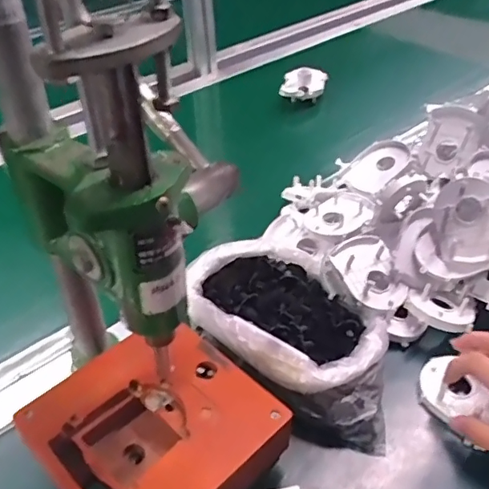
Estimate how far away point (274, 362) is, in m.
0.466
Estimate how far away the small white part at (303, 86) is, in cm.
92.4
